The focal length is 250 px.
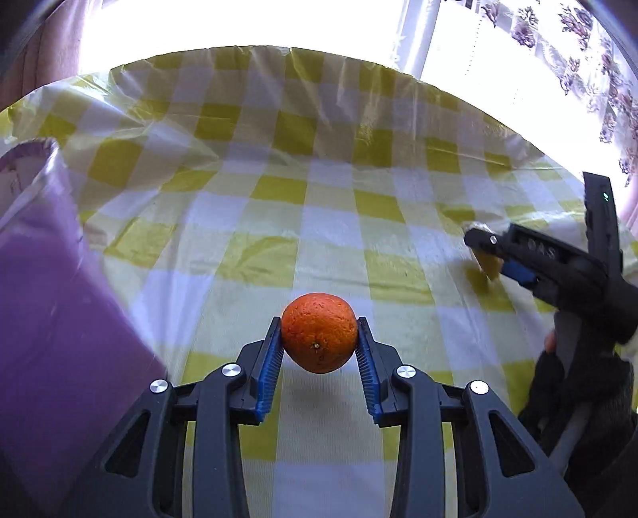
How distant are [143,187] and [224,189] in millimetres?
109

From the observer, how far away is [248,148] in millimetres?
295

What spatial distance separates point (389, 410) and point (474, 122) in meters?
0.430

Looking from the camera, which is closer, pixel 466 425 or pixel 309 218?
pixel 466 425

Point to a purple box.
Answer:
[52,319]

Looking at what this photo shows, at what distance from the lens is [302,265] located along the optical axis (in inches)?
7.44

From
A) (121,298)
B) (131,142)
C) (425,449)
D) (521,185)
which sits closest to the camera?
(425,449)

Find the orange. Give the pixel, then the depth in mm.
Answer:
(318,333), 99 mm

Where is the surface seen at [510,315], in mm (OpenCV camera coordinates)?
(192, 52, 191)

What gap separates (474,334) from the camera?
0.554ft

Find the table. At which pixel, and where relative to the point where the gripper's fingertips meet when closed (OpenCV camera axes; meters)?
(280,207), offset (-0.041, -0.092, 0.109)

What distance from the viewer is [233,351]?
0.132 metres

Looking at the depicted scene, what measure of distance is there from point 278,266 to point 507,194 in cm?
35.2

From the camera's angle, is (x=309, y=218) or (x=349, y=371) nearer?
(x=349, y=371)

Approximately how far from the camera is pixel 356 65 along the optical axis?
0.258 metres

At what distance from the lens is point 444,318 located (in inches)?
6.96

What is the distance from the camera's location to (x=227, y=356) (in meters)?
0.129

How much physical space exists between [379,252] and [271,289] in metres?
0.103

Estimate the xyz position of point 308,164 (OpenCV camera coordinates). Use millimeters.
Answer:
(-17, -135, 312)

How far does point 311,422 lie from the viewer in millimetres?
111
